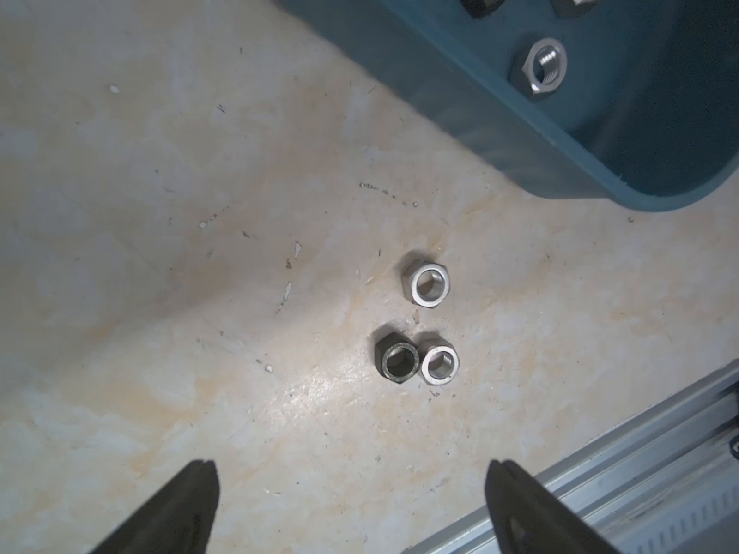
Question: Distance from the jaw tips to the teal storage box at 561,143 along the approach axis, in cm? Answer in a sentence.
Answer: Depth-wise, along the approach, the teal storage box at 561,143 lies in front of the fingers by 5.9 cm.

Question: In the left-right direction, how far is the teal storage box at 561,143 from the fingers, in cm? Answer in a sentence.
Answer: In the left-right direction, the teal storage box at 561,143 is displaced from the claw by 7.8 cm to the right.

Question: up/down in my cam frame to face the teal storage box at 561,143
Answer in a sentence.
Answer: To aim directly at the teal storage box at 561,143, the end effector must shift, in its own camera frame, up.

